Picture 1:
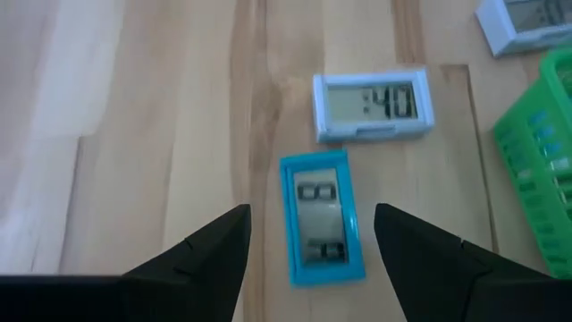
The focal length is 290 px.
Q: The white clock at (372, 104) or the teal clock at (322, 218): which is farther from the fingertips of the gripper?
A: The white clock
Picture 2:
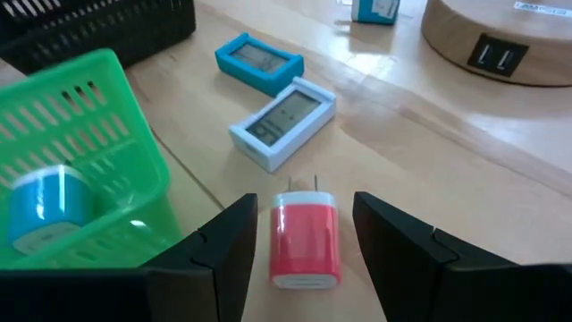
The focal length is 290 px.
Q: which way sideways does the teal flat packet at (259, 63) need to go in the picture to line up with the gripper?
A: Right
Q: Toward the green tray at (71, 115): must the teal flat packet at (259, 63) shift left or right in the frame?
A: Left
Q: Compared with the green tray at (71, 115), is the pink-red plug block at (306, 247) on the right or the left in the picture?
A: Right
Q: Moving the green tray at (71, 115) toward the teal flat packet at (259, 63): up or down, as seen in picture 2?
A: Up
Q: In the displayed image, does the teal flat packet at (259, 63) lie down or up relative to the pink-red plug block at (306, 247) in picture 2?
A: Up
